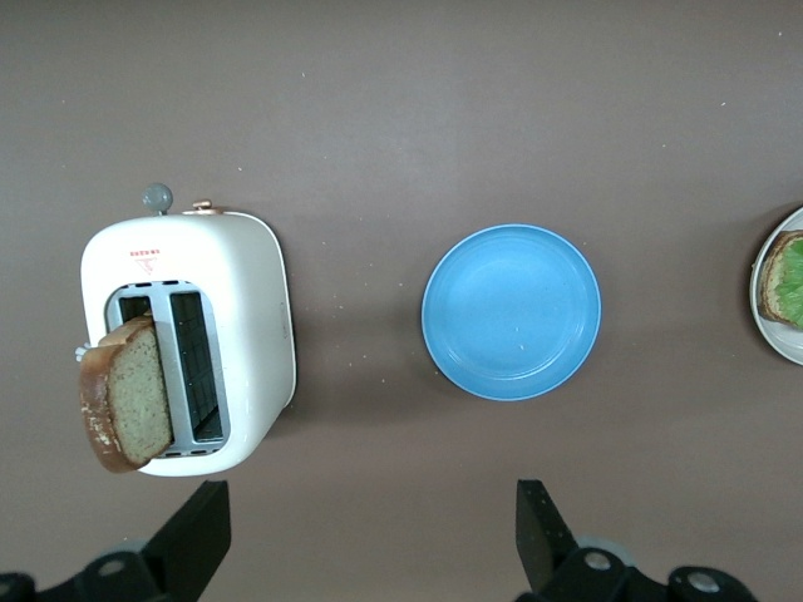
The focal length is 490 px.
- in my own camera frame should I move up or down so I'm pointing straight at the toaster at pixel x=251, y=315
Answer in a sentence.
- In the camera picture, the vertical way to aim at the toaster at pixel x=251, y=315 is up.
- Determine if the end effector, advanced 510 mm along its pointing direction, would still be short of the toaster at pixel x=251, y=315. Reply YES or NO.
- NO
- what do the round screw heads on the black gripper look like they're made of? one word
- Metal
- Determine if the toaster at pixel x=251, y=315 is positioned left of the end effector. Reply YES or NO.
- YES
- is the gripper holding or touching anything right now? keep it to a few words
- No, nothing between the jaws
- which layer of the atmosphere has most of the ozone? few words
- The stratosphere
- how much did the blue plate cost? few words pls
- Can't tell from the photo
